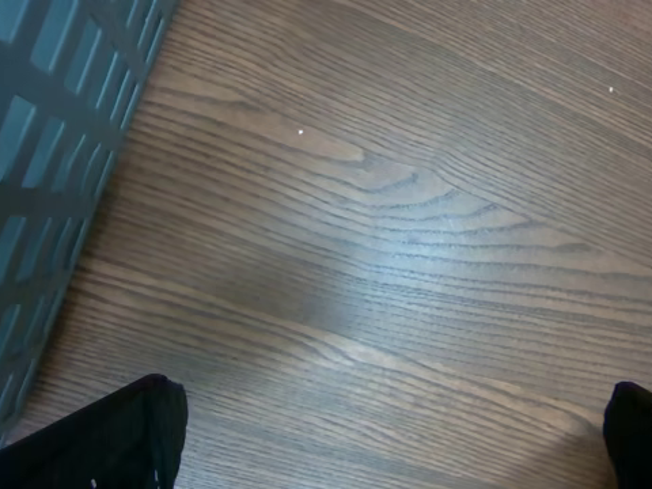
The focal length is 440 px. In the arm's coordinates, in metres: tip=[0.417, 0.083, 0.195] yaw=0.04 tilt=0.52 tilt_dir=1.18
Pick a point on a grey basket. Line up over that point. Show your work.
Grey basket: at (56, 56)
Going straight down, the gripper lands at: (317, 298)
Offset right in the picture: about -0.092 m
Offset up in the picture: about 0.093 m
Picture right, in the arm's axes = (cos(yaw), sin(yaw)) = (cos(0.04), sin(0.04)) = (0.999, 0.040)
Picture up, in the arm's axes = (-sin(yaw), cos(yaw)) = (-0.040, 0.999)
Move = offset right * picture right + offset up * picture up = -0.092 * (0.999, 0.040) + 0.093 * (-0.040, 0.999) = (-0.096, 0.089) m
New position = tip + move = (0.417, 0.083) + (-0.096, 0.089) = (0.321, 0.172) m
Distance to move = sqrt((-0.096)^2 + 0.089^2) = 0.131 m
Lined up before the move (within 0.02 m)? 0.131 >= 0.02, so no
